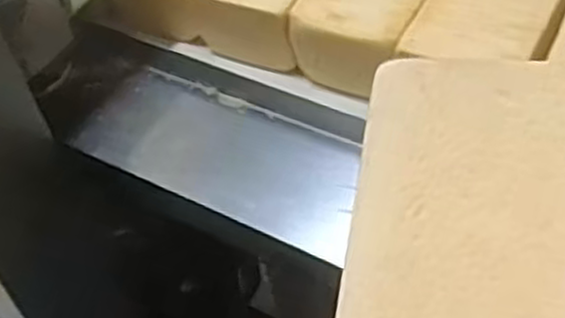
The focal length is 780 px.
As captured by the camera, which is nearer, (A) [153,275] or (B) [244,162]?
(B) [244,162]

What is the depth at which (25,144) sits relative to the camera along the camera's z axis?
486 millimetres

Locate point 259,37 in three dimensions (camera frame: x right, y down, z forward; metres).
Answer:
(-0.015, -0.081, 0.513)

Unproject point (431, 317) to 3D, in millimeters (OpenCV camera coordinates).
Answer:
(49, 51, 257)

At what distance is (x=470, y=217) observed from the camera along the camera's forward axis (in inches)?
10.36

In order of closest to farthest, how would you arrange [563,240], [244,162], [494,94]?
1. [563,240]
2. [494,94]
3. [244,162]

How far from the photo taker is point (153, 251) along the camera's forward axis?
65.7cm

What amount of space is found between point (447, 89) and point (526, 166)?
40 millimetres

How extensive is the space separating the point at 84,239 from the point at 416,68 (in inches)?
17.69

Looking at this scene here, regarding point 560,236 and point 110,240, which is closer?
point 560,236

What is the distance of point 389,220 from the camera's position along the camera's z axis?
0.270 meters

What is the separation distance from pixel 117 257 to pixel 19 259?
0.538 feet

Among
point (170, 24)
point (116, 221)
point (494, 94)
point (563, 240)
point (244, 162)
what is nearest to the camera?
point (563, 240)

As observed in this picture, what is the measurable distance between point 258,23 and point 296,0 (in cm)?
3.0

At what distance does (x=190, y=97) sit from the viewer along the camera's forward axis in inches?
20.45

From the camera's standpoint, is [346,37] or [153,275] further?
[153,275]

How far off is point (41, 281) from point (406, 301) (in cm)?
48.4

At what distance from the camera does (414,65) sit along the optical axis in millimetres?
287

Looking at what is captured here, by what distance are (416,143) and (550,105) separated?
0.159 feet

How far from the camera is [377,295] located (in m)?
0.263

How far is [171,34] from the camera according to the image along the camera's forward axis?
563 millimetres

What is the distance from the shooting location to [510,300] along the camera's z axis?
25.1cm

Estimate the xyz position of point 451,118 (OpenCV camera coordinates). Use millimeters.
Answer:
(61, -15, 276)
